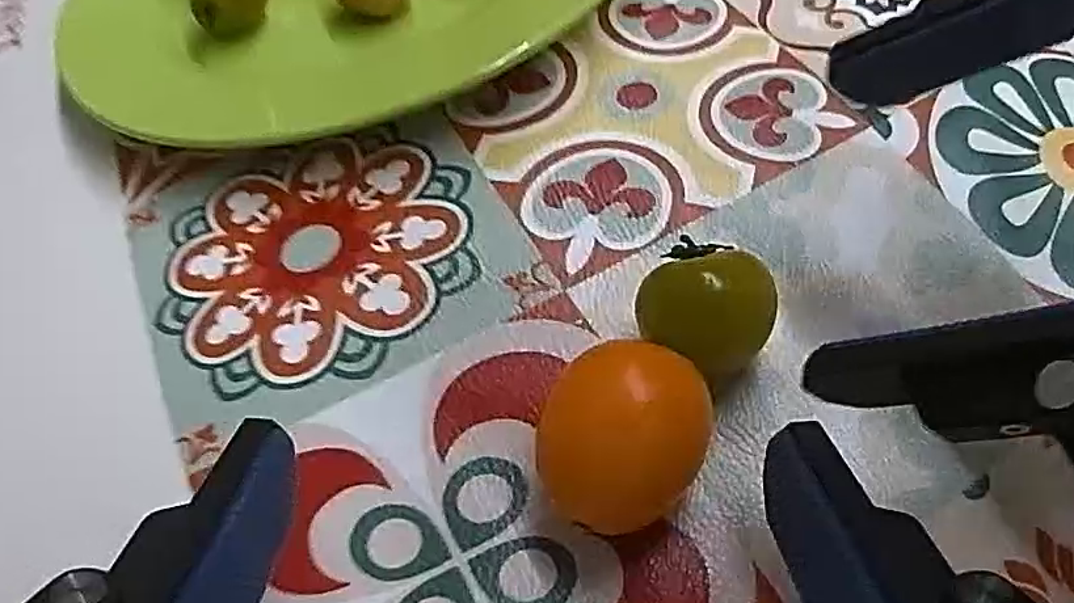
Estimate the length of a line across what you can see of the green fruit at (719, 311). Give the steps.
Physical span ≈ 2.8 cm
Endpoints: (657, 265), (765, 346)
Span in the image = √((765 − 657)² + (346 − 265)²) = 135 px
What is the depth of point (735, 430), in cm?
16.0
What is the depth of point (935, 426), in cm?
10.5
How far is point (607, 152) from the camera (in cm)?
21.0
